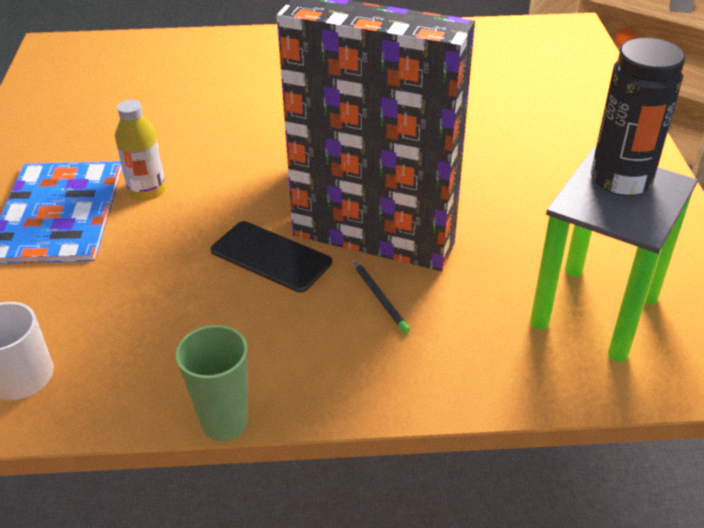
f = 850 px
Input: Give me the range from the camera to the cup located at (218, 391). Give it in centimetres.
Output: ~79.6 cm
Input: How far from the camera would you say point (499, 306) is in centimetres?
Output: ~100.0 cm
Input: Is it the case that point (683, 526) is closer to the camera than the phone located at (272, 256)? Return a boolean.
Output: False
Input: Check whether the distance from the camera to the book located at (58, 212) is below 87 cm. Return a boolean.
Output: False
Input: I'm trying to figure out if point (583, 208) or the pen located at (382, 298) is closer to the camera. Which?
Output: Point (583, 208)
